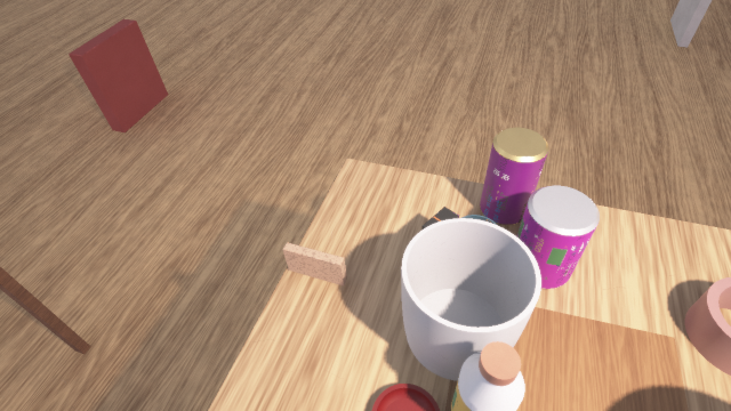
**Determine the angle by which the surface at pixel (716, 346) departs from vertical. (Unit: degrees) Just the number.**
0

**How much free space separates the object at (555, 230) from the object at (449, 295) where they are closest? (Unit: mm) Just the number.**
45

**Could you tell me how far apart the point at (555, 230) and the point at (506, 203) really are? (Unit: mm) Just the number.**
118

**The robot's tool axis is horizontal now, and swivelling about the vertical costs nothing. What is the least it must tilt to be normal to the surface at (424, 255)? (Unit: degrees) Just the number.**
1

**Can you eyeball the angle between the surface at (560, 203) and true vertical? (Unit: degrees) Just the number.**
90

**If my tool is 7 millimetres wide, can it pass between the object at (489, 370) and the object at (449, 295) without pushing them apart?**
No.

